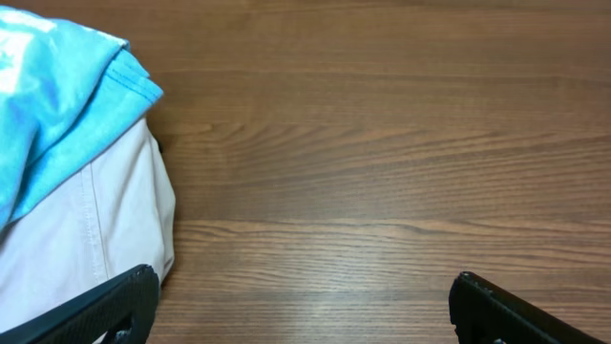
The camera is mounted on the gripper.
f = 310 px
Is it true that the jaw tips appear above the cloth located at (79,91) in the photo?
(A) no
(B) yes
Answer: A
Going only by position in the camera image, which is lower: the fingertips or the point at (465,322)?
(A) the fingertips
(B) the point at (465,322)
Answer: B
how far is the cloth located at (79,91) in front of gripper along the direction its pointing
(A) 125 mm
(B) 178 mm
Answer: B
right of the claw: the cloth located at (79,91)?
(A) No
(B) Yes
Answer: A
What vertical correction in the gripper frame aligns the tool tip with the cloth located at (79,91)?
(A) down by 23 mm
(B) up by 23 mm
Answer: B
